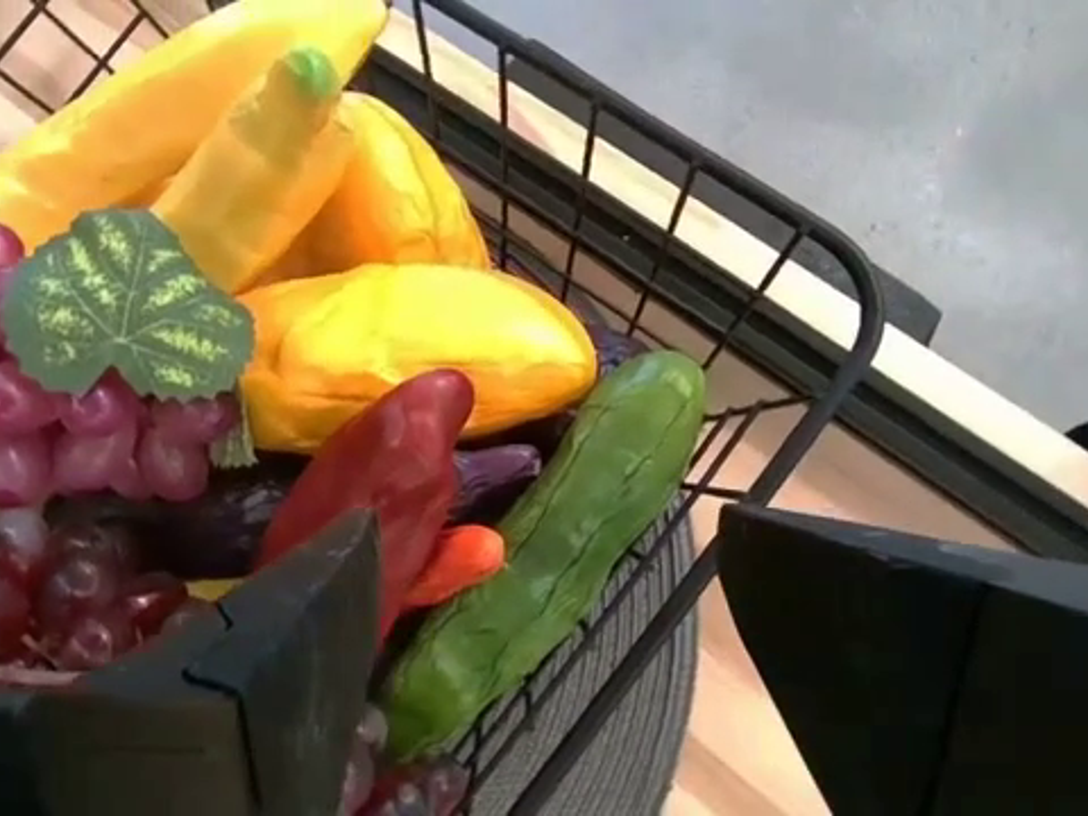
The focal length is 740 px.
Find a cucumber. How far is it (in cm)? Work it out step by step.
Position in the image: (554, 533)
Opposite edges: (500, 526), (597, 597)
Apparent size = √((597 - 500)² + (597 - 526)²) = 120 px
True size ≈ 3.4 cm
Distance from the camera = focal length × true size / apparent size = 740 × 3.4 / 120 = 21.0 cm
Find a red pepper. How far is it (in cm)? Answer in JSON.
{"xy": [370, 463], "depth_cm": 17.3}
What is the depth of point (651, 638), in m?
0.153
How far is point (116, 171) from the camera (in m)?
0.238
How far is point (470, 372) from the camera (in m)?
0.195
